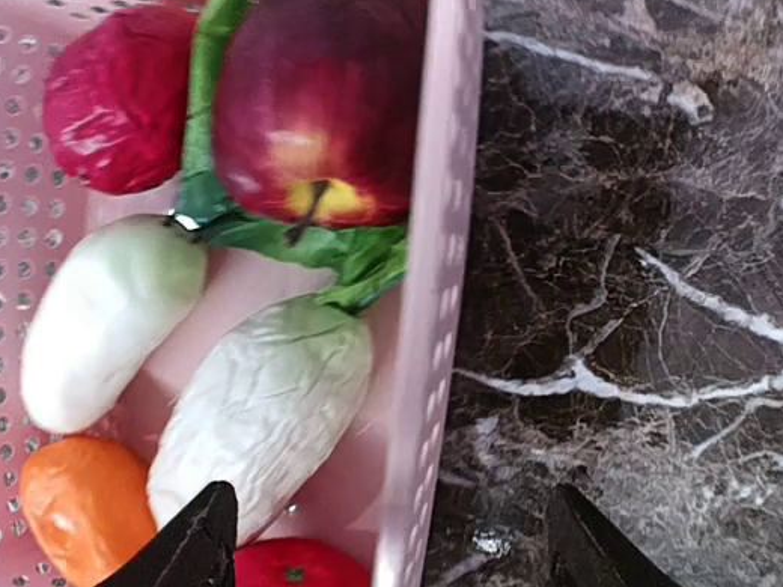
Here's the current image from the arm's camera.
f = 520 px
Operator: Which of left or right would make the claim 'the red fruit at (118, 85) isn't on the gripper's ___' a lie, judging by the camera view?
Options: left | right
Robot: left
Operator: After spinning the image half a turn, is the white oblong vegetable at (127, 283) on the left-hand side?
Options: yes | no
Robot: no
Operator: To get the red fruit at (118, 85) centred in the shot as soon as possible, should the camera turn left or right?
Options: left | right
Robot: left
